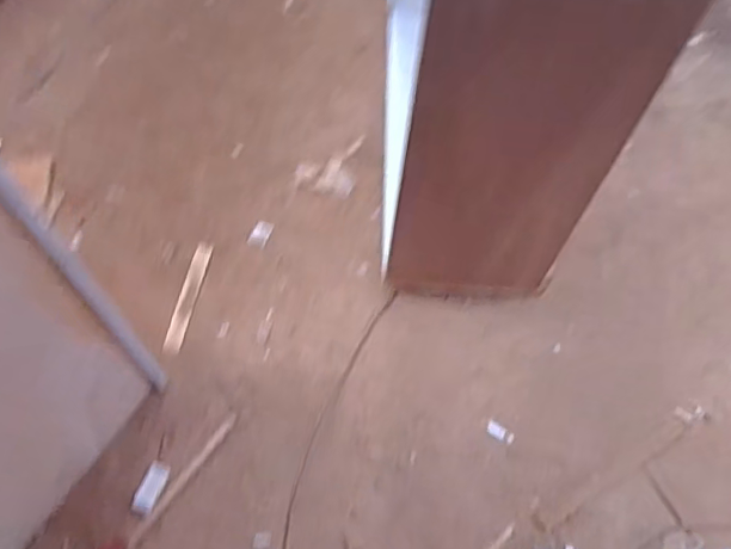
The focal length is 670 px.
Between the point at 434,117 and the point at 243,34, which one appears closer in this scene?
the point at 434,117

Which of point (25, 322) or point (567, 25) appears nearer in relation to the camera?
point (567, 25)

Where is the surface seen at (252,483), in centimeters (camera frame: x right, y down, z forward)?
(-24.7, 45.8, 147.1)

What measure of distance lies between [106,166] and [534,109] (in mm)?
1302

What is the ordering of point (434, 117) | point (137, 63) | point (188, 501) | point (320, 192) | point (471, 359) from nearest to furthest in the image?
point (434, 117) < point (188, 501) < point (471, 359) < point (320, 192) < point (137, 63)

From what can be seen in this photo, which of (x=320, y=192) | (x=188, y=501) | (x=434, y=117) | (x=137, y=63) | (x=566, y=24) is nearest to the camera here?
(x=566, y=24)

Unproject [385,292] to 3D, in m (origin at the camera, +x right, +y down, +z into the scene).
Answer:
(0.050, 0.047, 1.705)

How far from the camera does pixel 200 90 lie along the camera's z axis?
80.93 inches

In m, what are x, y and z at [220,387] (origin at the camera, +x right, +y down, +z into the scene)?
(-0.341, 0.265, 1.582)

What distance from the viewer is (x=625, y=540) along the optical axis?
1.397 metres

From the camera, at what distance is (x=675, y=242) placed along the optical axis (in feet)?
5.707

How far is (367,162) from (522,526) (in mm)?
1082

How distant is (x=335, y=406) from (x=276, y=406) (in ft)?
0.443

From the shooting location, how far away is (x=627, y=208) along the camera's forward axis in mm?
1775

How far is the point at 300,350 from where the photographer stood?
162.4cm

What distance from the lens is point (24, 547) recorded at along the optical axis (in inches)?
55.76

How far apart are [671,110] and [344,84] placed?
3.474 ft

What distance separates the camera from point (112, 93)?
2081 millimetres

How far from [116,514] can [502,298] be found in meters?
1.021

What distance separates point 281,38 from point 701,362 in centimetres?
156.3

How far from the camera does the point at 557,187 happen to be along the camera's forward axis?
127.4 cm

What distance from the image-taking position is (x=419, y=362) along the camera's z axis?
1.626 meters
